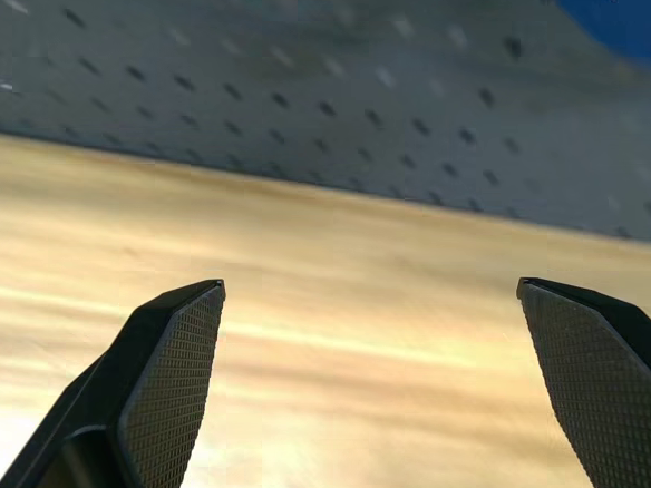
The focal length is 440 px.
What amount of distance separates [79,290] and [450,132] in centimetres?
19.4

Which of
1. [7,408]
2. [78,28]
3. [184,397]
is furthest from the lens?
[78,28]

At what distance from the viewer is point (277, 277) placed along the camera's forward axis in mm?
209

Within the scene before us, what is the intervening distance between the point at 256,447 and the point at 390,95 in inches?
6.65

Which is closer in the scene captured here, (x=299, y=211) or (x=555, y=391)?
(x=555, y=391)

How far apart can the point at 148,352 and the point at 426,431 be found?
0.470ft

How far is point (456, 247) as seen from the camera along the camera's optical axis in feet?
0.750

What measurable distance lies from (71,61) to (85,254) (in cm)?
9.8

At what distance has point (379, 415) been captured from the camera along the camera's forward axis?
178 millimetres

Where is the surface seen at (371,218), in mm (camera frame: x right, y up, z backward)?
(24, 13, -230)

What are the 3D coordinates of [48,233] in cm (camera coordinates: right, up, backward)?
(-13.1, 0.5, -20.6)

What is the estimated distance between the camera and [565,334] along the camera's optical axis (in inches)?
3.30

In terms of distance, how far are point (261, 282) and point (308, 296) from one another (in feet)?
0.075

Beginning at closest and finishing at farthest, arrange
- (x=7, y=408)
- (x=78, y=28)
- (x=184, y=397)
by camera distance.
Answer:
1. (x=184, y=397)
2. (x=7, y=408)
3. (x=78, y=28)

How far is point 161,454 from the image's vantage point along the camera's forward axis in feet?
0.217

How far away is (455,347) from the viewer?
0.200 meters

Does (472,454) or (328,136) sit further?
(328,136)

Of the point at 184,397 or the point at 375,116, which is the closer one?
the point at 184,397

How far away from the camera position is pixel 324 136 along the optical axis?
0.235 m

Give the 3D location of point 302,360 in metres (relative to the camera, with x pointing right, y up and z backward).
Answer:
(-0.010, -0.050, -0.187)

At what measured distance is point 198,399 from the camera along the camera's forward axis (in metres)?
0.083

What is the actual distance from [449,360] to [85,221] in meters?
0.185

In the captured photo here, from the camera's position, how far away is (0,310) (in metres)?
0.182
